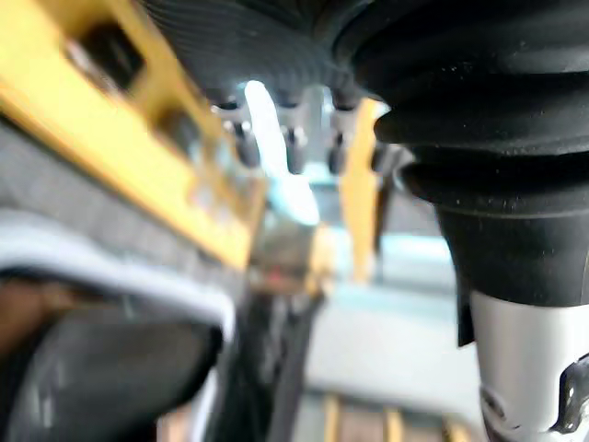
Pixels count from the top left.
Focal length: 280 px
Input: Depth reading at the surface at (376, 80) (mm)?
Output: 66mm
Input: Do you think the surface at (538, 234) or the surface at (252, 157) is closer to the camera?
Output: The surface at (538, 234)
Input: I want to know how far the surface at (253, 30) is from the surface at (353, 19). Report lengths in mm.
Output: 29mm
